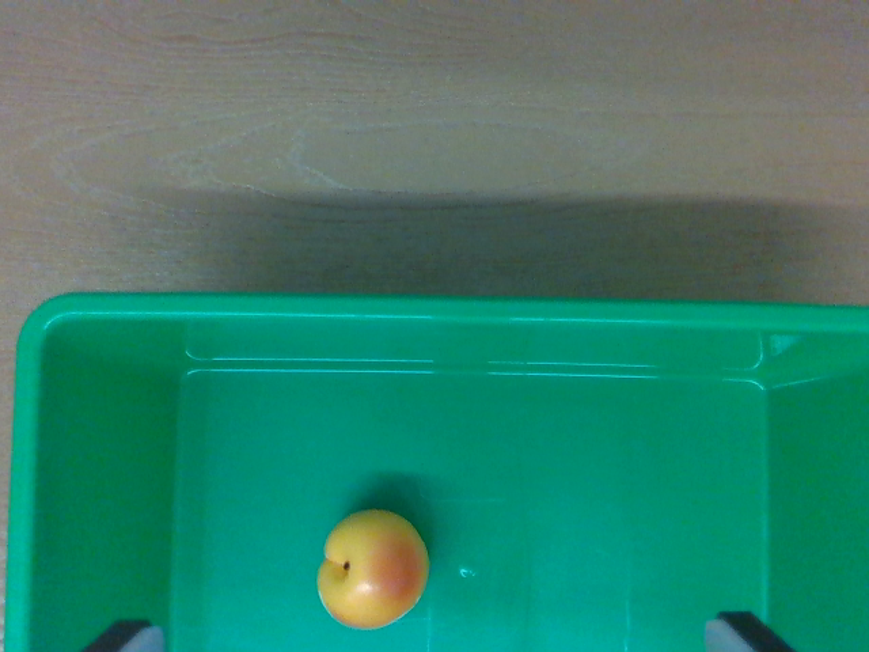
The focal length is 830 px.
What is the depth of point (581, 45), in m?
0.503
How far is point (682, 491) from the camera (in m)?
0.487
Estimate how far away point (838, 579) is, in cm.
41.9
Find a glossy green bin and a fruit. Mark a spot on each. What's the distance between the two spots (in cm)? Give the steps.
Glossy green bin: pixel (617, 474), depth ≈ 48.8 cm
Fruit: pixel (372, 576), depth ≈ 43.0 cm
Difference across the image ≈ 14.5 cm
Depth difference = 48.8 - 43.0 = 5.8 cm
Total distance = sqrt(difference across the image^2 + depth difference^2) = sqrt(14.5^2 + 5.8^2) = 15.6 cm
